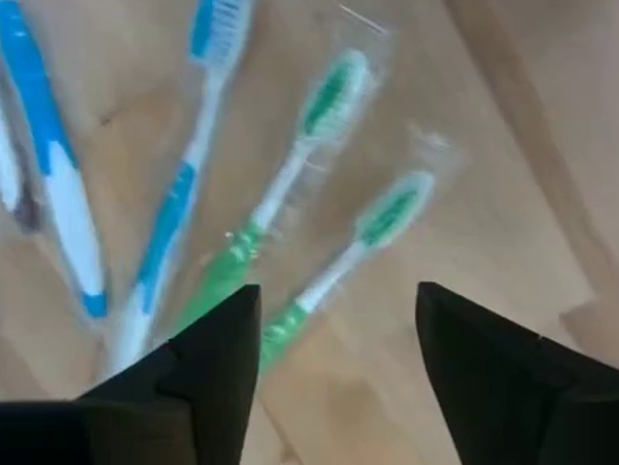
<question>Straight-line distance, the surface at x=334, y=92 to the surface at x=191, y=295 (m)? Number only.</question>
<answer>0.096</answer>
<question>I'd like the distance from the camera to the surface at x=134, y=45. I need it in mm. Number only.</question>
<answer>154</answer>
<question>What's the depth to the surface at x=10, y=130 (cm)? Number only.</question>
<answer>16.7</answer>
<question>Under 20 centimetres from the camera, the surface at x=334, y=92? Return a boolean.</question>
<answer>True</answer>
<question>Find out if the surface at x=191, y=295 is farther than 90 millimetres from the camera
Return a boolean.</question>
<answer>True</answer>
